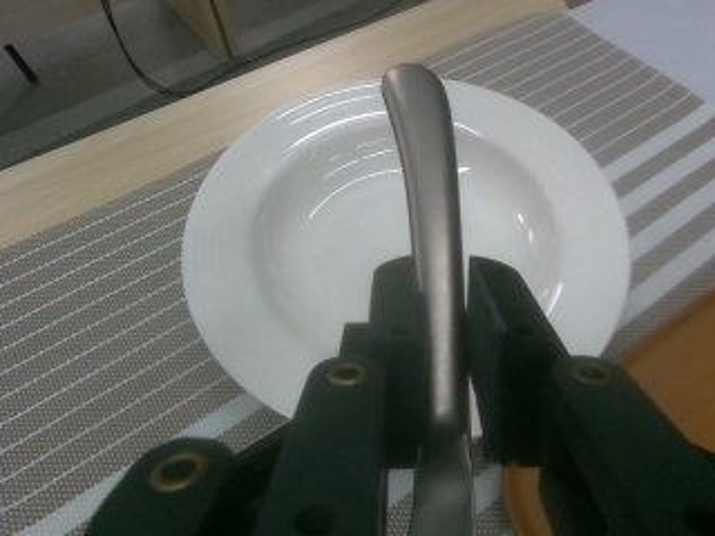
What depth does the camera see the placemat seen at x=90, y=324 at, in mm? 254 mm
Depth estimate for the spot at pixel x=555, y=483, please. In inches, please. 2.7 in
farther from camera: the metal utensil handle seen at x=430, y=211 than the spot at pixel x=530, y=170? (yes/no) no
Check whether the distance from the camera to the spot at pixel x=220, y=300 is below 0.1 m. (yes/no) no
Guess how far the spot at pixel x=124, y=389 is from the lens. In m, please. 0.235 m
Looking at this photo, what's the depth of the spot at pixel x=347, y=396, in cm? 6.7 cm
